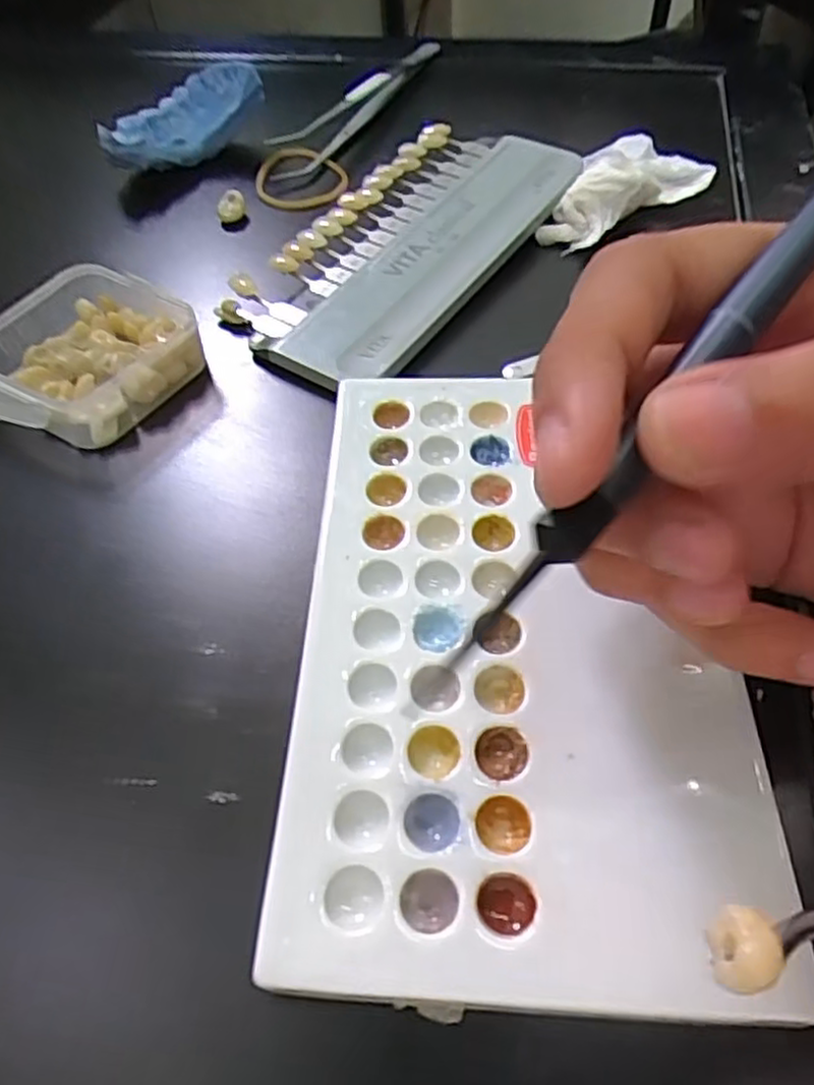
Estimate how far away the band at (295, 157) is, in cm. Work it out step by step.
Edge pixels: (255, 179), (349, 179)
Physical size ~ 3.9 cm
Apparent size = 349 - 255 = 94 px
Focal length ~ 730 px
Depth = focal length * physical size / apparent size = 730 * 3.9 / 94 = 30.3 cm
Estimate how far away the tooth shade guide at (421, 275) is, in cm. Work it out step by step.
Edge pixels: (267, 364), (545, 144)
Physical size ~ 12.6 cm
Apparent size = sqrt((545 - 267)**2 + (364 - 144)**2) = 355 px
Depth = focal length * physical size / apparent size = 730 * 12.6 / 355 = 25.9 cm
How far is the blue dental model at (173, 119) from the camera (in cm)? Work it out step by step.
Edge pixels: (111, 159), (261, 79)
Physical size ~ 7.1 cm
Apparent size = sqrt((261 - 111)**2 + (159 - 79)**2) = 170 px
Depth = focal length * physical size / apparent size = 730 * 7.1 / 170 = 30.5 cm
